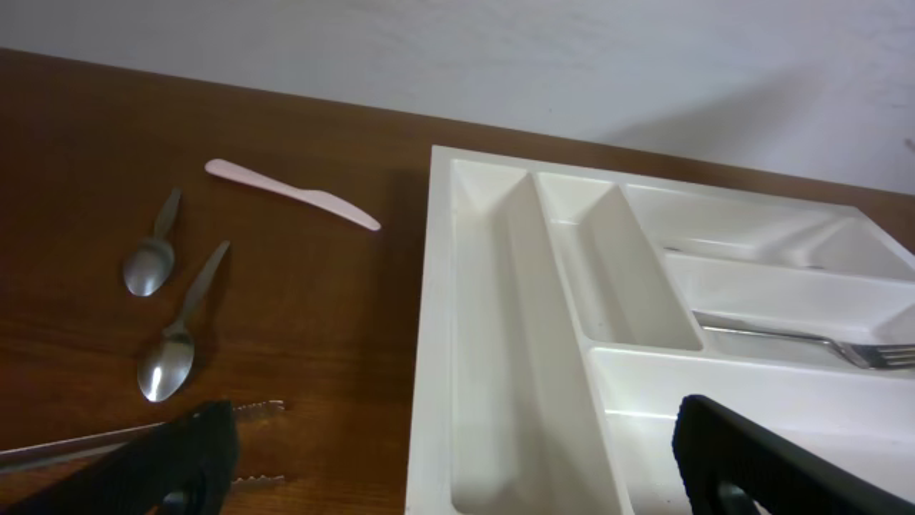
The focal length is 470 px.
Laterally, the spoon located at (163,371) lies away from the gripper tips by 6.3 inches left.
Measured left/right from the fingertips, the fork sits 13.0 inches right.
The along-axis distance from the fingertips to the spoon located at (163,371) works out to 5.0 inches.
Seen from the camera, the fork lies at a depth of 14.6 inches.
